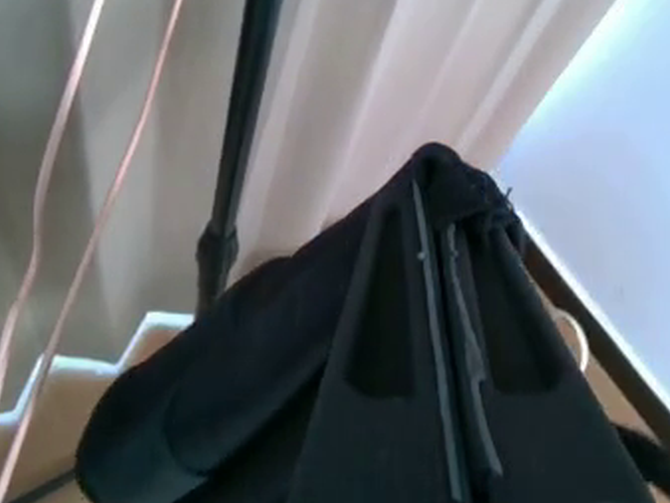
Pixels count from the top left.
How far from the camera would you say pixel x=88, y=386 is?

approx. 1.31 meters

In terms of distance from the camera, does pixel x=575, y=315 exceed pixel x=114, y=251?

yes

Can you tell how much farther the camera is from pixel x=460, y=122 than from pixel x=295, y=100?

approx. 0.34 meters

What's the spatial distance between pixel x=295, y=100 and pixel x=167, y=327?

approx. 0.64 meters

Which of these two is further from the camera: pixel x=167, y=327, pixel x=311, y=162?

pixel x=167, y=327

